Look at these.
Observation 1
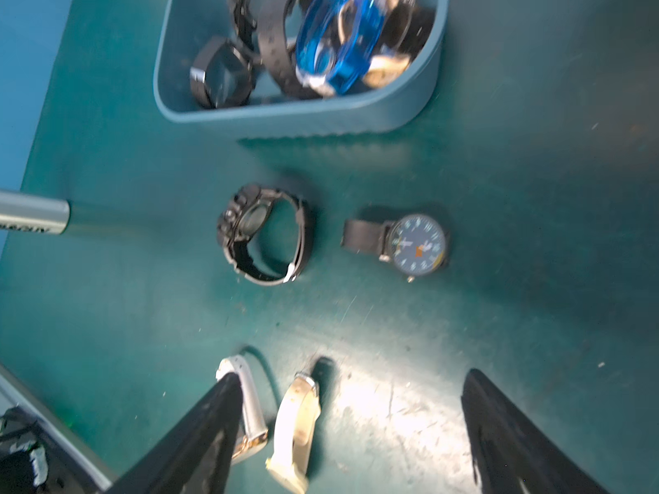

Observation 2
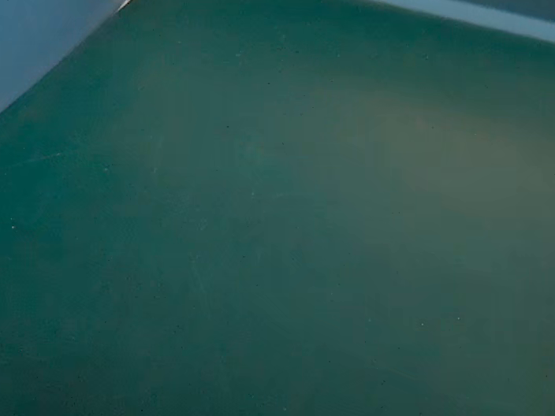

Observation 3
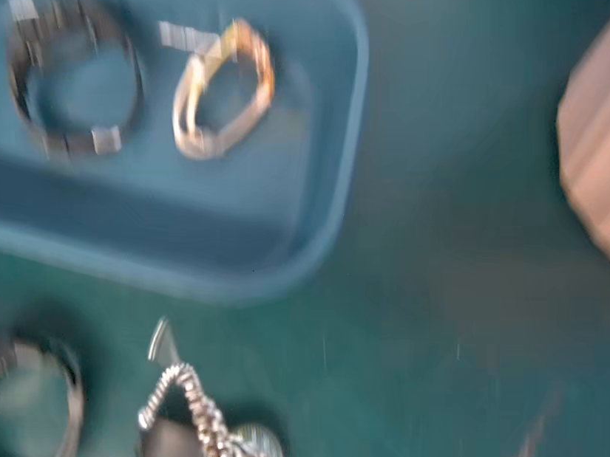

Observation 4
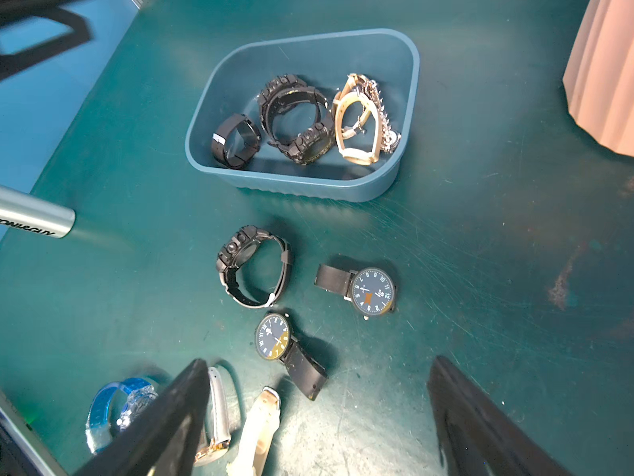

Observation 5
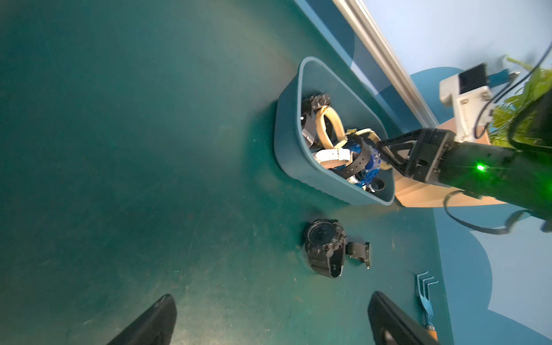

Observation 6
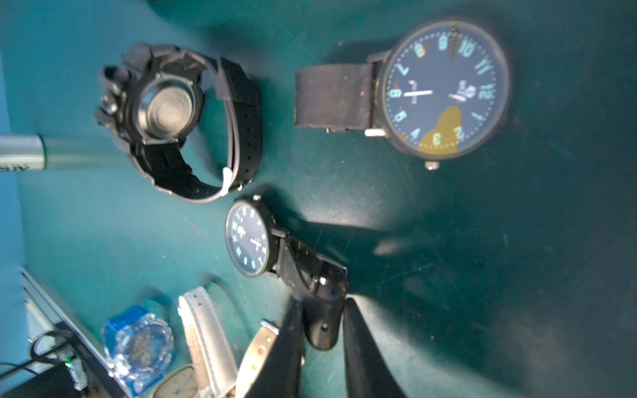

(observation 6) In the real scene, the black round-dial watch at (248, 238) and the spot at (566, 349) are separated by 12 cm, point to point.
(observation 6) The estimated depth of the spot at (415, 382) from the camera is 10 cm.
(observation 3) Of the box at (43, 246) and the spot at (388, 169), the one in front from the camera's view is the box at (43, 246).
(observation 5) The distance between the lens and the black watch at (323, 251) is 24 cm.
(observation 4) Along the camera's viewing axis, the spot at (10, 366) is 37 cm out.
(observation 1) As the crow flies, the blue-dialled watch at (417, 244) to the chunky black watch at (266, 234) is 14 cm.
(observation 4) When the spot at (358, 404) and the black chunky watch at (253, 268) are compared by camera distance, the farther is the black chunky watch at (253, 268).
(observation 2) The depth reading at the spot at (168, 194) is 29 cm.
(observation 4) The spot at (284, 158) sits 33 cm from the camera.
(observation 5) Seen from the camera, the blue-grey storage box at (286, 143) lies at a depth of 24 cm.
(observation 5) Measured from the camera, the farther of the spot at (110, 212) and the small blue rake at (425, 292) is the small blue rake at (425, 292).
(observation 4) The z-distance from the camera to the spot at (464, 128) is 28 cm.
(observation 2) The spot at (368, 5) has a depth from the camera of 44 cm.
